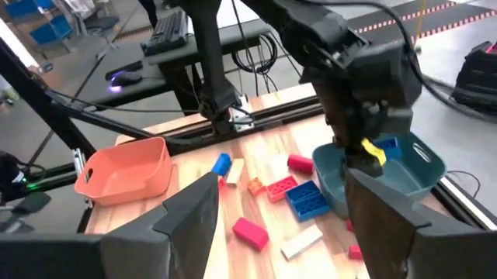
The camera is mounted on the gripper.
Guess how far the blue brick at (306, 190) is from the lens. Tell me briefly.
Roughly 0.520 m from the viewpoint.
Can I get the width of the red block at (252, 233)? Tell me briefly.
Maybe 0.036 m.
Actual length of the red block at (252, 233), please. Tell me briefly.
I'd say 0.067 m.
